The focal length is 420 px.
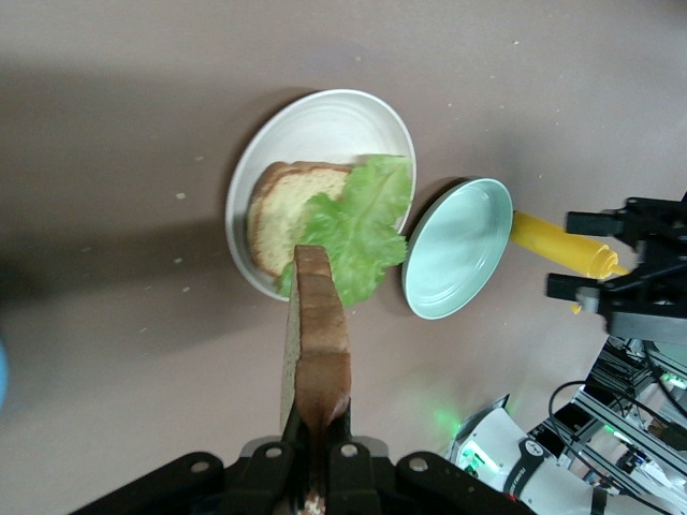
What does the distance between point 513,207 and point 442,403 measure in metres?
0.39

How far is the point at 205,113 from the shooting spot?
0.974 ft

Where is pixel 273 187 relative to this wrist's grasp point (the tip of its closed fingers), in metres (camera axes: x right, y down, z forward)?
(-0.049, -0.122, 0.169)

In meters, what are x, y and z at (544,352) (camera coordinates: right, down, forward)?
(0.486, 0.223, 1.020)

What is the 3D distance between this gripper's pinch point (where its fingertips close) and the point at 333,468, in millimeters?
57

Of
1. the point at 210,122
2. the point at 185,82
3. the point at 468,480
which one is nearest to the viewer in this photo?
the point at 468,480

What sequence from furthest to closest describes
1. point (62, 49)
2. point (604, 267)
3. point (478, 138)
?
point (604, 267) → point (478, 138) → point (62, 49)

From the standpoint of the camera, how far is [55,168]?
0.846ft

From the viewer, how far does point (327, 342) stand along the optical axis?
0.488ft

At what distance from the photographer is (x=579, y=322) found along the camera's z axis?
108.8 centimetres

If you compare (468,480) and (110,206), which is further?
(110,206)

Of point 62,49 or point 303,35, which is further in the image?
point 303,35

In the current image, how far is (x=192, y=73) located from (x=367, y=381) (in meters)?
0.45

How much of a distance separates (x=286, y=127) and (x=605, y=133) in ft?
2.00

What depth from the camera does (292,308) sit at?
0.20 m

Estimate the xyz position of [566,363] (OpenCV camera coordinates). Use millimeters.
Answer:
(629, 291, 1188)

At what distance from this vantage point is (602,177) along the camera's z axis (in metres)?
0.76

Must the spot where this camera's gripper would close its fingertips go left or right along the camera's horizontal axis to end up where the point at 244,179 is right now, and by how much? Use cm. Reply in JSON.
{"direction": "left", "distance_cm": 7.0}

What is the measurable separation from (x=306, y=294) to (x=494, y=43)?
40.2 cm

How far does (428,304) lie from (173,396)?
0.34 m

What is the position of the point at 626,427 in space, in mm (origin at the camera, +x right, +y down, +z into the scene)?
(946, 561, 1397)

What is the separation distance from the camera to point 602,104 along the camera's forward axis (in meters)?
0.64

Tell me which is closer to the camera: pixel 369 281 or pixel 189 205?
pixel 189 205

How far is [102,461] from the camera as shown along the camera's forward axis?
1.229 feet

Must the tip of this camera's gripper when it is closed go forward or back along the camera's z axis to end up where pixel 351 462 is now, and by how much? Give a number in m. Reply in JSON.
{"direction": "back", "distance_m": 0.053}

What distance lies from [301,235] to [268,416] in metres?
0.24

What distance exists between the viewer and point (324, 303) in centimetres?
17.3
